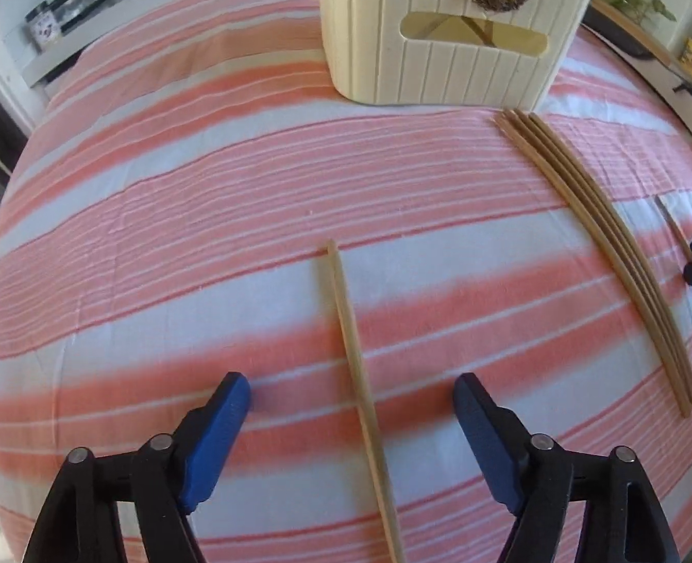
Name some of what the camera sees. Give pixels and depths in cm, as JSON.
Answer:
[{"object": "cream ribbed holder box", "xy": [450, 29], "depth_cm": 12.4}, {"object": "single wooden chopstick", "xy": [358, 380], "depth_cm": 11.5}]

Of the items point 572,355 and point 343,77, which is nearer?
point 572,355

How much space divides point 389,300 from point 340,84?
138 mm

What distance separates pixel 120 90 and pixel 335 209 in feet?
0.855

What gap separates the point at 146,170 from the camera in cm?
15.7

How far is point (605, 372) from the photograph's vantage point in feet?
0.366

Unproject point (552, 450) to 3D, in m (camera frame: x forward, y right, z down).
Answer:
(0.061, 0.053, 0.043)

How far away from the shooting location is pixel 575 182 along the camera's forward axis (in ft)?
0.495

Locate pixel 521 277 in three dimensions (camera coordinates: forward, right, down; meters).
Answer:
(0.130, 0.080, -0.002)

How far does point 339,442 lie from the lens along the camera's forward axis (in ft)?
0.350

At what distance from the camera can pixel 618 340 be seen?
117 mm

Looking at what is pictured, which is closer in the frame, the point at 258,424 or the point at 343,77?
the point at 258,424

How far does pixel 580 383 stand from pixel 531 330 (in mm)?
37

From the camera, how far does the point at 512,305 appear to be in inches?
4.95

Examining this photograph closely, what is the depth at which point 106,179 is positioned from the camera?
0.157 meters

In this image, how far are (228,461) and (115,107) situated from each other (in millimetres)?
283

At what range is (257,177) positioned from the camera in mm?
151

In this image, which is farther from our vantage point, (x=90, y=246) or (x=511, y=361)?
(x=90, y=246)
